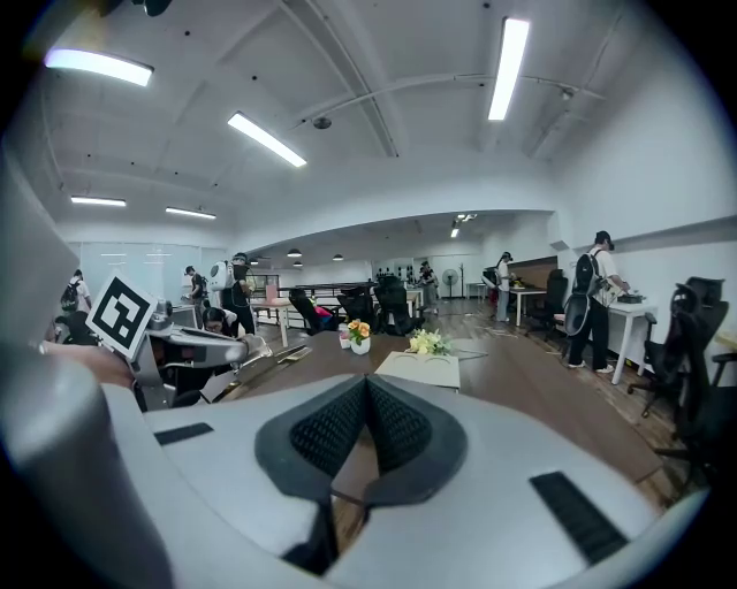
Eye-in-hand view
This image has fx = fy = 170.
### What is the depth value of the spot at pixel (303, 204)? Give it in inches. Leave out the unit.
136.5

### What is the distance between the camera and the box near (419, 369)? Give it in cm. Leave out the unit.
48.2

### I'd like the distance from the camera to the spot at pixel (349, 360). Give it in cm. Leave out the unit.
68.1

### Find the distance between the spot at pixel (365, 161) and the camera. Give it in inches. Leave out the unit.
114.1

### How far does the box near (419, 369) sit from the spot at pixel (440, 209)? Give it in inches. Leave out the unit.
109.1

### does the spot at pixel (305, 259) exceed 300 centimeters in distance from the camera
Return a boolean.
True

